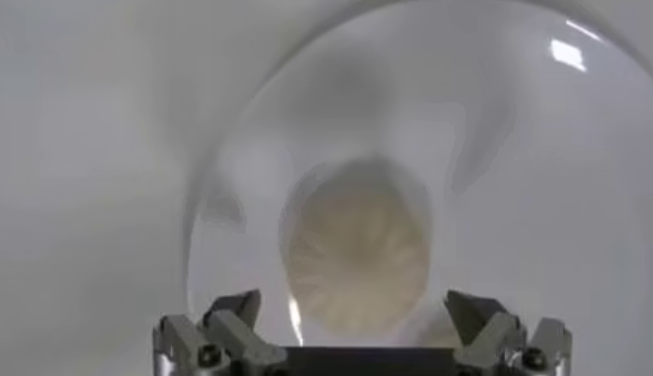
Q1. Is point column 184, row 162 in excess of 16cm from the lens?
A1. yes

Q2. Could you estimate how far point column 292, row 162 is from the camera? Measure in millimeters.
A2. 277mm, roughly.

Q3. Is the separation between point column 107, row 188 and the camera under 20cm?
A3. no

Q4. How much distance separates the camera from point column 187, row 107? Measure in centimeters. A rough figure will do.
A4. It's 28cm away.

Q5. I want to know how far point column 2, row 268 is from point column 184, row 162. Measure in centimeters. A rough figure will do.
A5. They're about 12cm apart.

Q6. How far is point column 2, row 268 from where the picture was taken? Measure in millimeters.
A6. Looks like 273mm.

